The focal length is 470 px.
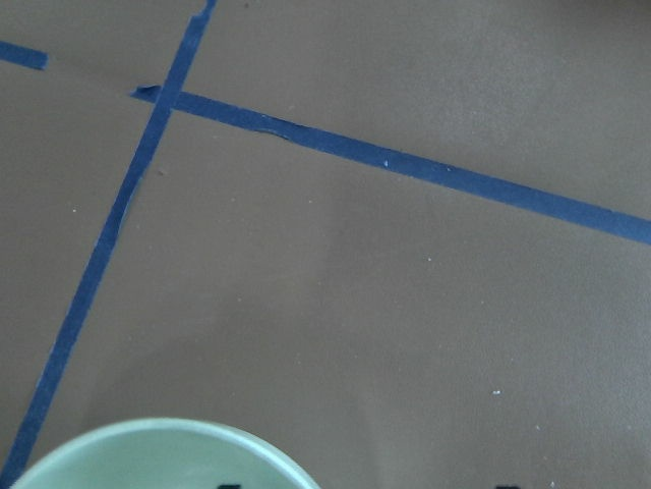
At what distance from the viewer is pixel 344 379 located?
200 mm

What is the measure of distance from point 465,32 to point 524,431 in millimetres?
180

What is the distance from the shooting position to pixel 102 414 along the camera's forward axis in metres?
0.208

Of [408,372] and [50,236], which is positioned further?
[50,236]

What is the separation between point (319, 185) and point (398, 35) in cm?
8.3

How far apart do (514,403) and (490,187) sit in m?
0.091

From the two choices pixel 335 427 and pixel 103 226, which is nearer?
pixel 335 427

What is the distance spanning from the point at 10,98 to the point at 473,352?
26.0 cm

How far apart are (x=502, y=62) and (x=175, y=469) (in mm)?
230

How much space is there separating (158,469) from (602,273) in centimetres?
20.2

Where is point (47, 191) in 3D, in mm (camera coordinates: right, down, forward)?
(-137, -26, 231)

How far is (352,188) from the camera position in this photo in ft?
0.705

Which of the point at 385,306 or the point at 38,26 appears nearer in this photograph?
the point at 385,306

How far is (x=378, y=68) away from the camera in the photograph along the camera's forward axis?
22.4cm

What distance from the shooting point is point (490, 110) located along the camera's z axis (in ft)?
0.705

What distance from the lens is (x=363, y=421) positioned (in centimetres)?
19.6

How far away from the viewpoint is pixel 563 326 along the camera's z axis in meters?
0.195

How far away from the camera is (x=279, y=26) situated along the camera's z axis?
23.4 cm

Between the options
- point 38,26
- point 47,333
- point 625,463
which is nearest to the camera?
point 625,463

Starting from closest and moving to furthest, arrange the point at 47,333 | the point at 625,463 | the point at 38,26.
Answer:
the point at 625,463, the point at 47,333, the point at 38,26

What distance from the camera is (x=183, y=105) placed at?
0.232m

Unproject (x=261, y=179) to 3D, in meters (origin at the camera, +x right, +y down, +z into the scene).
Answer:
(-0.030, -0.030, 0.220)

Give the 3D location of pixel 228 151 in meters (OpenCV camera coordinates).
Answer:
(-0.047, -0.044, 0.225)
